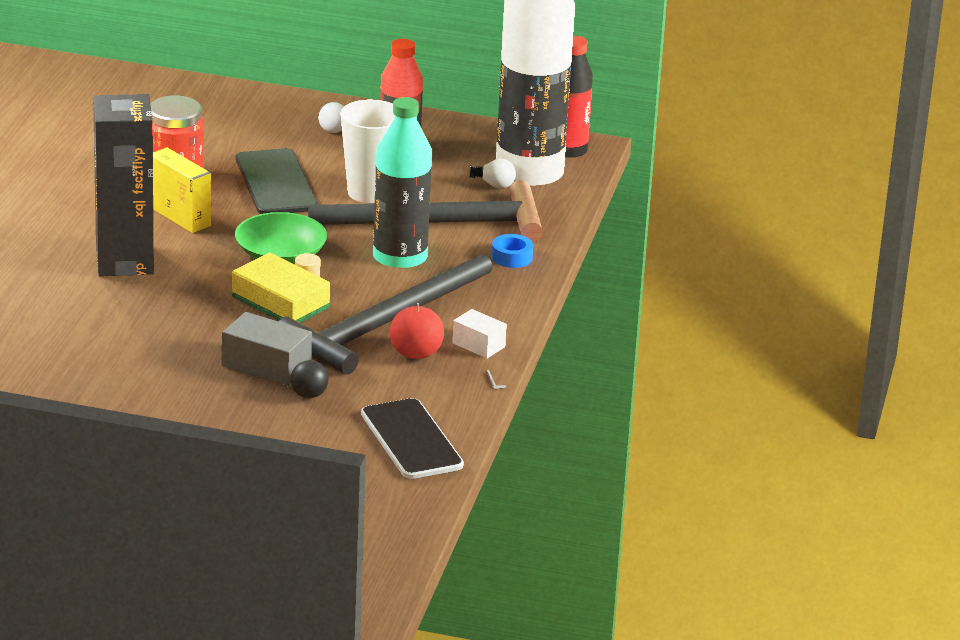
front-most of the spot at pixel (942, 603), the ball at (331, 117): the ball at (331, 117)
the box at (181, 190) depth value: 12.6 feet
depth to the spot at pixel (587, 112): 13.3 feet
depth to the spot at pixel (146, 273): 12.4 feet
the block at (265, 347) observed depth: 11.7 feet
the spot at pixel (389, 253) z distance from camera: 12.5 feet
